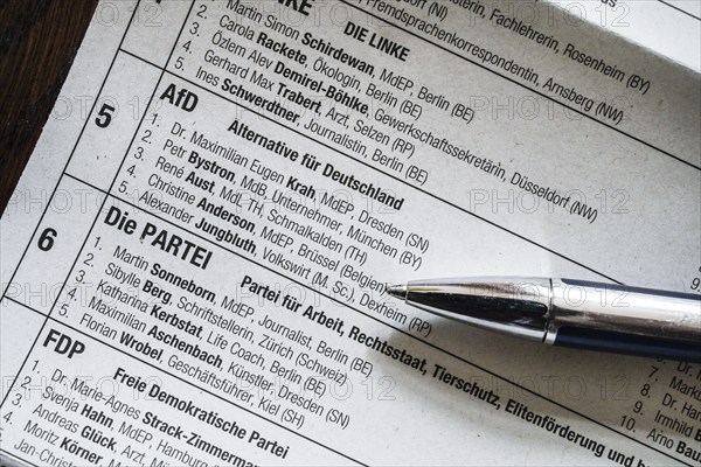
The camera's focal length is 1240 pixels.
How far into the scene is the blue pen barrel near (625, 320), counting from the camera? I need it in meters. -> ~0.190 m.
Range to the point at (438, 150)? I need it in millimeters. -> ~199 mm.
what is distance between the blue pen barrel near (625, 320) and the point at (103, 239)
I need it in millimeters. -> ~83 mm.
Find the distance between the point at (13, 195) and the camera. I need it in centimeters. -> ~19.8 cm.
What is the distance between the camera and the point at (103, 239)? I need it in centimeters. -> ~19.8 cm.
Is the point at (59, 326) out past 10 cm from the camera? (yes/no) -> Yes.
